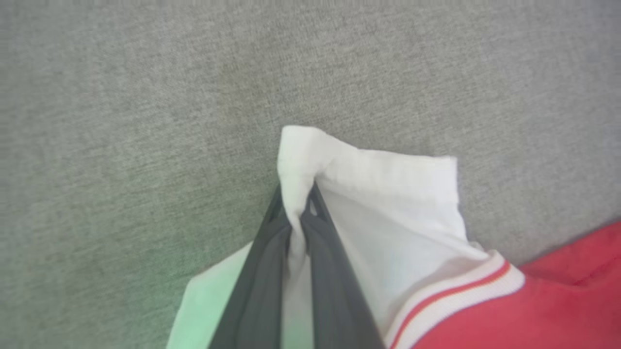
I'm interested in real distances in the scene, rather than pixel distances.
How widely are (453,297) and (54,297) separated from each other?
0.166 m

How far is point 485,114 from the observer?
11.1 cm

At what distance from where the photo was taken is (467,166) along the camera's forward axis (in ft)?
0.358

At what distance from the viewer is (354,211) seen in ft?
0.331

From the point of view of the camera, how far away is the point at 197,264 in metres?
0.095

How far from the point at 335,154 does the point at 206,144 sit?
0.053 meters

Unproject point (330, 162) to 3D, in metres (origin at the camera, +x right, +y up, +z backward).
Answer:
(0.009, 0.001, -0.100)

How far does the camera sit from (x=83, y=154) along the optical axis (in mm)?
91

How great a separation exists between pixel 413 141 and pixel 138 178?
4.58 inches

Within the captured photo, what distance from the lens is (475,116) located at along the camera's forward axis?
0.110m

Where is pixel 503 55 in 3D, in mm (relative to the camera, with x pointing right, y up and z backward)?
(95, 54, -113)

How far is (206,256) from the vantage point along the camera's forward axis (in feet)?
0.313

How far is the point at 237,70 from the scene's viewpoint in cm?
9.9

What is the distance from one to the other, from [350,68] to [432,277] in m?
0.099

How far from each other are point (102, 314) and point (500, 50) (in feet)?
0.701

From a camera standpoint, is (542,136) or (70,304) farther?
(542,136)

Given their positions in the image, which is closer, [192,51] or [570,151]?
[192,51]

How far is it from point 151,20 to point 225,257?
0.103m

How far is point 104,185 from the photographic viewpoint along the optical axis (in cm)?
9.2

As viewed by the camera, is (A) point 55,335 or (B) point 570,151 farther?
(B) point 570,151

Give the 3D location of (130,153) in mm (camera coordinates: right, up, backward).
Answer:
(-72, 4, -93)
